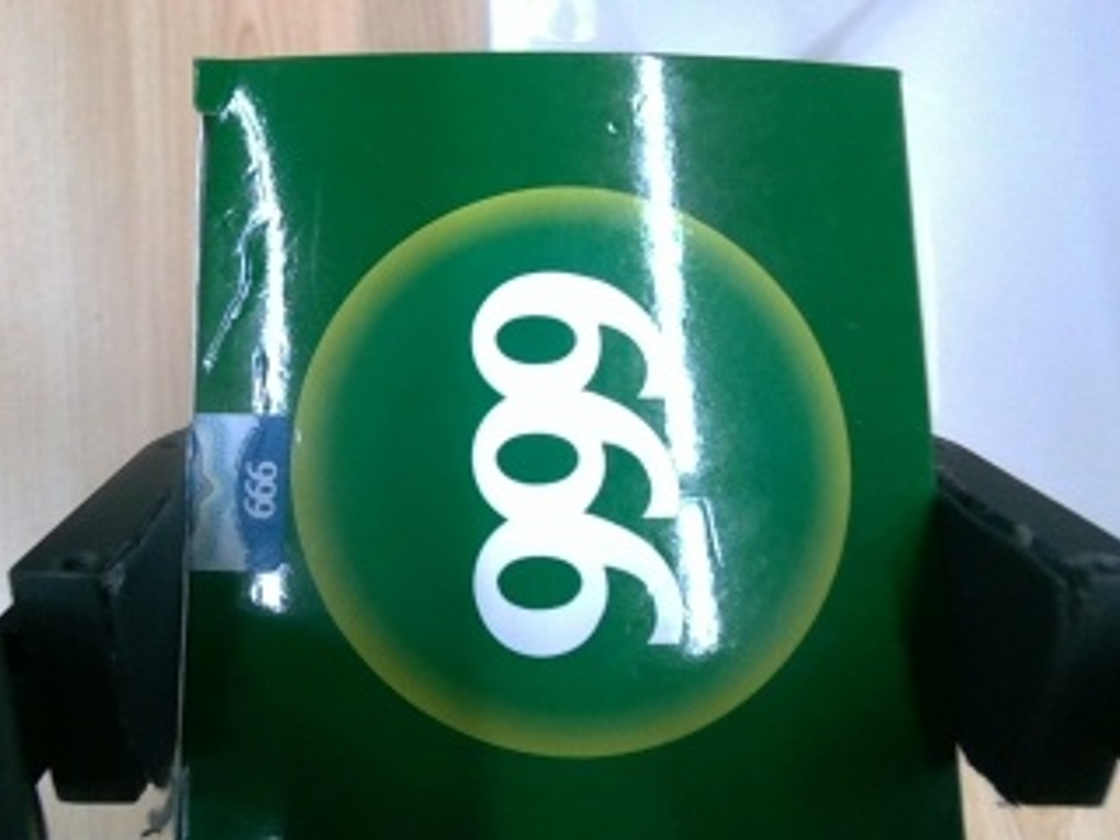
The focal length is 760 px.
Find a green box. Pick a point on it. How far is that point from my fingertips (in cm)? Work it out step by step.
Where the fingertips would meet: pixel (541, 463), depth ≈ 11.2 cm
Green box: pixel (568, 603), depth ≈ 7.7 cm
Ahead = object depth - fingertip depth = 7.7 - 11.2 = -3.5 cm
Right of the fingertips ≈ 0.0 cm
Down from the fingertips ≈ 1.2 cm
Total distance = sqrt(ahead^2 + right^2 + down^2) = sqrt((-3.5)^2 + 0.0^2 + 1.2^2) = 3.7 cm
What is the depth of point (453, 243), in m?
0.079
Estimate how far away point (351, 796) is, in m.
0.076
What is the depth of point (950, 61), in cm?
34.2
